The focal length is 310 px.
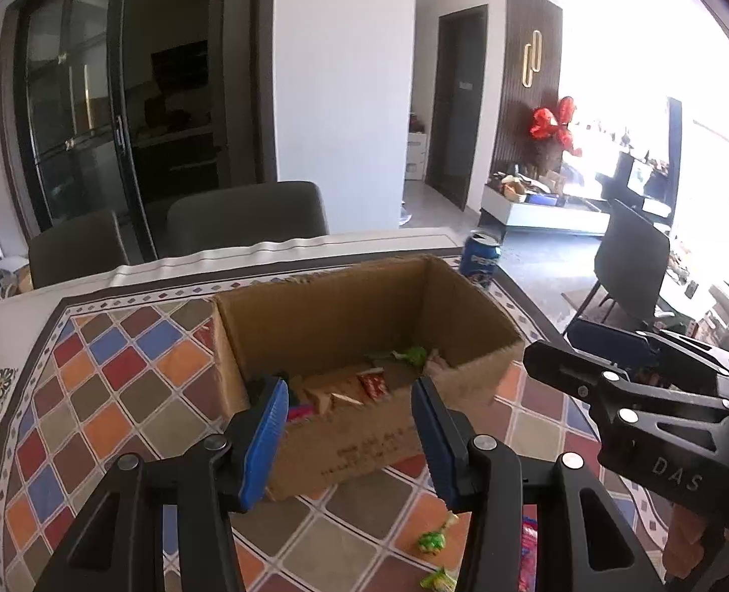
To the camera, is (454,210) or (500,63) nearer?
(500,63)

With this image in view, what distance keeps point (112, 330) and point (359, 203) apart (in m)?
1.243

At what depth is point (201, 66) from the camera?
2167mm

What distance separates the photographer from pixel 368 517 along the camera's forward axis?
239 mm

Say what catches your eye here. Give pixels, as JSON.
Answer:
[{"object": "pink packet", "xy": [528, 547]}]

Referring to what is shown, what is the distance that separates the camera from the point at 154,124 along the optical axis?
2365 mm

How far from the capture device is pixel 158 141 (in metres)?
2.341

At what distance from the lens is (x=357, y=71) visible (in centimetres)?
105.4

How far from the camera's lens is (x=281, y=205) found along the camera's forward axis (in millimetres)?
654

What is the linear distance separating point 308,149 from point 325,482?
1285 millimetres

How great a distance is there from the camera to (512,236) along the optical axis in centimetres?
246.1

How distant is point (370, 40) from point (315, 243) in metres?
1.030

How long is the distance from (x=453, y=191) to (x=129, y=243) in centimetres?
299.1

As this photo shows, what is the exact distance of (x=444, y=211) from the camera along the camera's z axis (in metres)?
2.800

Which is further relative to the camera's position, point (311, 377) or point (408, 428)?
point (311, 377)

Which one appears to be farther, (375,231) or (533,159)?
(533,159)

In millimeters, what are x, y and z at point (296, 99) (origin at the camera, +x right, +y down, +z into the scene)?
(-269, -813, 1065)

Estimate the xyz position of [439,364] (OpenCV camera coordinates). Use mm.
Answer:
(85, 76, 336)
